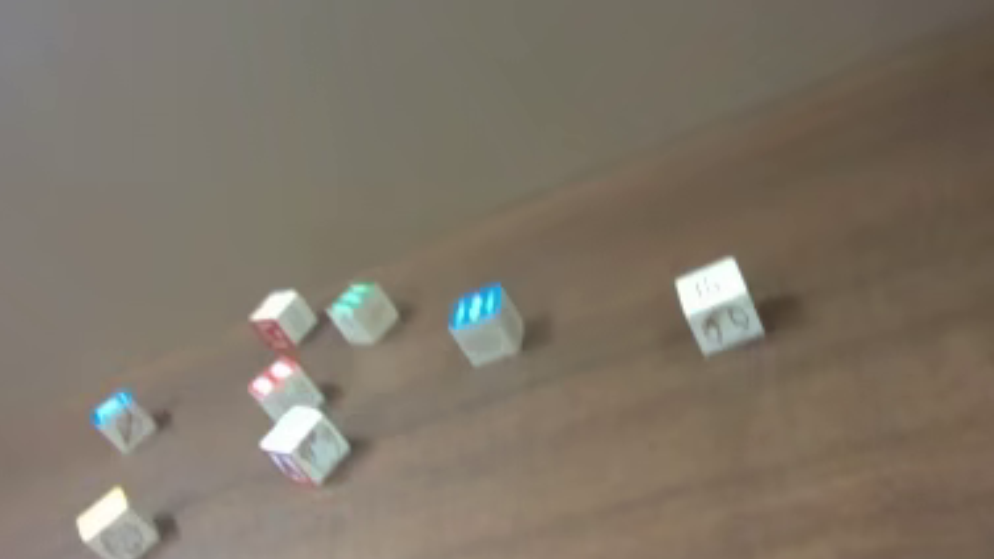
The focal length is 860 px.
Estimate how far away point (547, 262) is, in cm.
55.2
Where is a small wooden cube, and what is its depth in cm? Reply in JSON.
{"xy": [117, 531], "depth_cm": 48.9}
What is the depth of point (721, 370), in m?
0.39
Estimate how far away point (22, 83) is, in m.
0.61
